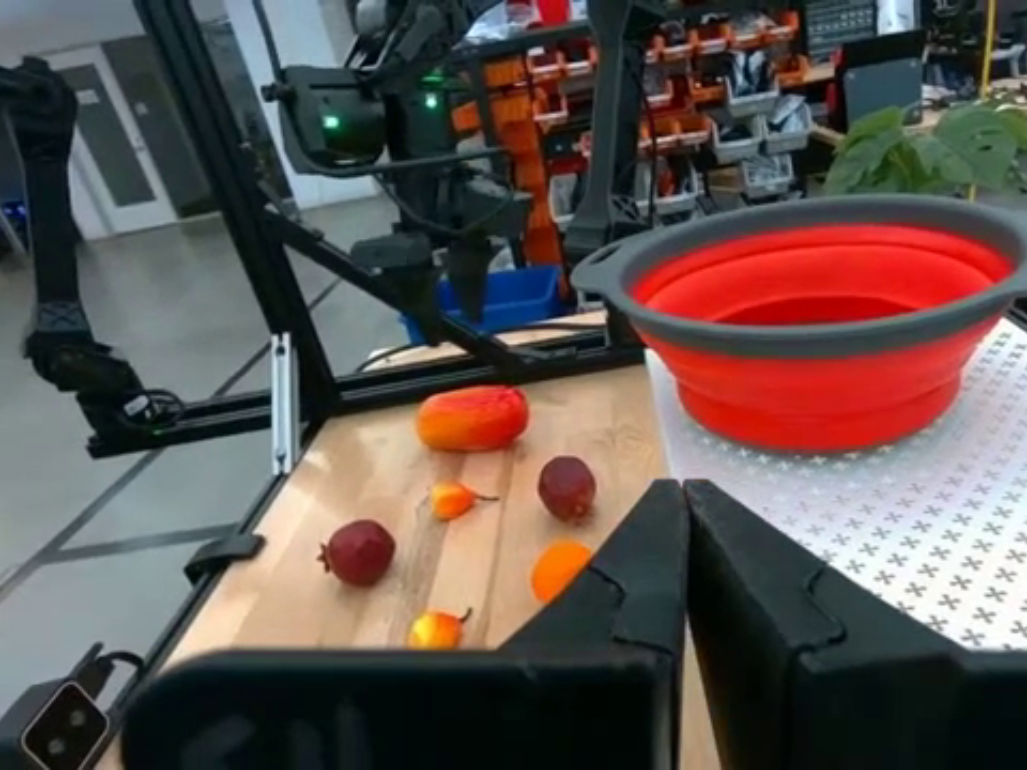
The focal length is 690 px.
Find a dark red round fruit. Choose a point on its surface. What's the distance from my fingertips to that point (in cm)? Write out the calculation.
Where the fingertips would meet: at (678, 507), depth ~ 10.9 cm
Dark red round fruit: at (358, 548), depth ~ 50.1 cm
Forward = object depth - fingertip depth = 50.1 - 10.9 = 39.2 cm
Right of the fingertips ~ -19.4 cm
Down from the fingertips ~ 9.7 cm
Distance = sqrt(forward**2 + right**2 + down**2) = sqrt(39.2**2 + (-19.4)**2 + 9.7**2) = 44.8 cm
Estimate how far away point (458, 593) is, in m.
0.488
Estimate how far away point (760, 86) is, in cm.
221.0
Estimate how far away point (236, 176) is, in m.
0.667
